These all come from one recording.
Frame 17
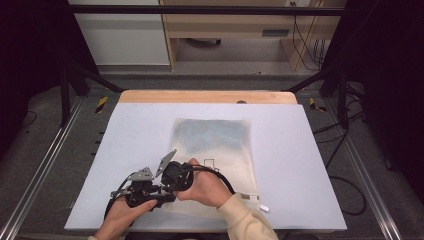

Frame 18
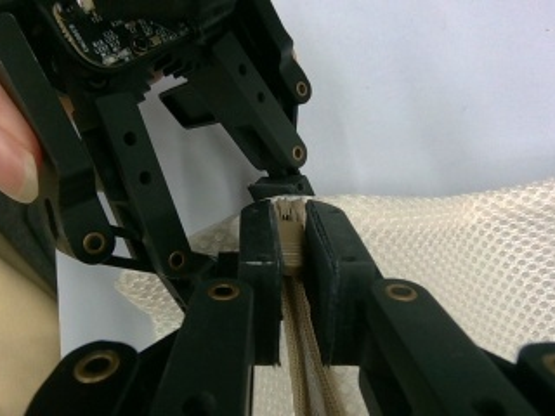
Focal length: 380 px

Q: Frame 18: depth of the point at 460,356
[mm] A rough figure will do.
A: 55
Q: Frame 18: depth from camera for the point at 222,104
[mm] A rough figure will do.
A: 131
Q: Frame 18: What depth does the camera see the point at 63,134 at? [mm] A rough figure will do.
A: 84
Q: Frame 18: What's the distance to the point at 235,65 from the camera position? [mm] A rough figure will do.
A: 117
